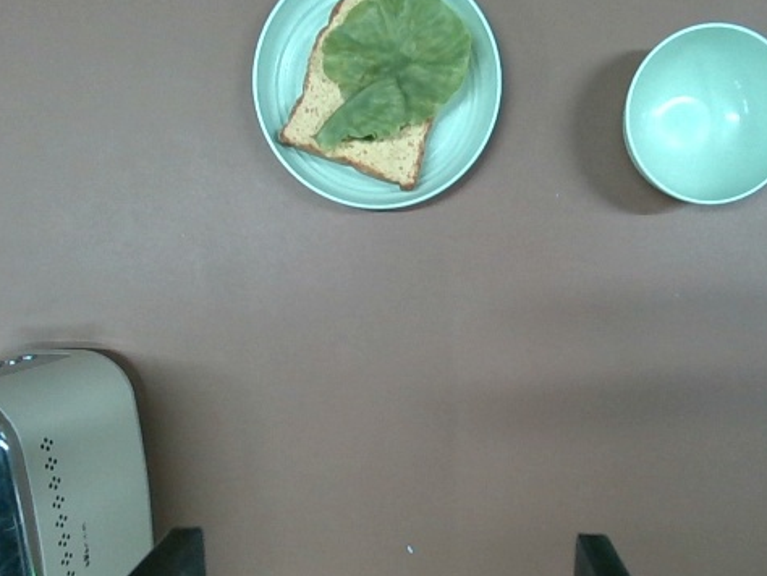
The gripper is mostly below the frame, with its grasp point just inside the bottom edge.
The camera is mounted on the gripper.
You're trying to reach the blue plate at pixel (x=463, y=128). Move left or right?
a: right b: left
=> a
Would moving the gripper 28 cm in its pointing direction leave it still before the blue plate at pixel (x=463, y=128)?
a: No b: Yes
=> b
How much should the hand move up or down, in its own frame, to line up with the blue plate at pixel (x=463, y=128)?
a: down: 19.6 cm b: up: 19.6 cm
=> b
